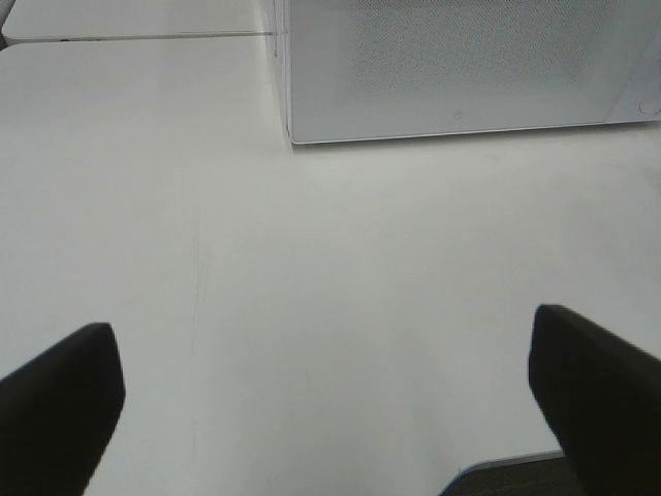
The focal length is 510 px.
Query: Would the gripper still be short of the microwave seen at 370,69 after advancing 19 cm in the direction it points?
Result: Yes
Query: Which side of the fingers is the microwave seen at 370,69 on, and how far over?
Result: 4.3 cm right to line up with the microwave seen at 370,69.
